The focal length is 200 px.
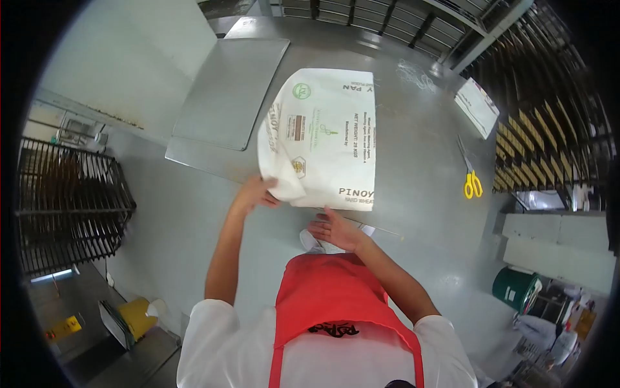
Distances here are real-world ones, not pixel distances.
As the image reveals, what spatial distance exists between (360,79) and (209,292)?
730 millimetres

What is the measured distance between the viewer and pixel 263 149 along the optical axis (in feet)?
1.62

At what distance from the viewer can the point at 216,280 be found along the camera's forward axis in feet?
1.21

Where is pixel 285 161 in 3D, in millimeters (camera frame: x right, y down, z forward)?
(-90, -115, 503)

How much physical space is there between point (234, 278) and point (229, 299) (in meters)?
0.05

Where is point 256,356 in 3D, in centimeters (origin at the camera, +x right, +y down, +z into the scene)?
(-7.9, 18.8, 18.5)

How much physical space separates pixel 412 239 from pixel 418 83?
0.55 m

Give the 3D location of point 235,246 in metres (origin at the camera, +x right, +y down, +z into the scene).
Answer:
(-0.188, 0.091, 0.408)

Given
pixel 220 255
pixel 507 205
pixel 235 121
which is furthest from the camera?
pixel 507 205

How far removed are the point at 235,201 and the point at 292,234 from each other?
100.5 centimetres

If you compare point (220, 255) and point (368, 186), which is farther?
point (368, 186)

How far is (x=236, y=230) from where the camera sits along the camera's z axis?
0.41 metres

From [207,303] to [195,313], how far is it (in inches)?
1.32

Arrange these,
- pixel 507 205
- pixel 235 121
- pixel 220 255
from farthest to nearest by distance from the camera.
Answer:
pixel 507 205
pixel 235 121
pixel 220 255

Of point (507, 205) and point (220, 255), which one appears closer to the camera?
point (220, 255)

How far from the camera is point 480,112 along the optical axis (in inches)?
21.25

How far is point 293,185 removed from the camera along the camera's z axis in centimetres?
48.5

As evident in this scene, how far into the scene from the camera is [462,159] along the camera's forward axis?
54.6 cm

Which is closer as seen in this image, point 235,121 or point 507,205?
point 235,121

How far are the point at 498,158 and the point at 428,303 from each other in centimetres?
129.3

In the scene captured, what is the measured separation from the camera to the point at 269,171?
48.7 centimetres

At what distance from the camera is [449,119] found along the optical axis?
546 millimetres

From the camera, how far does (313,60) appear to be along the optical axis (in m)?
0.55
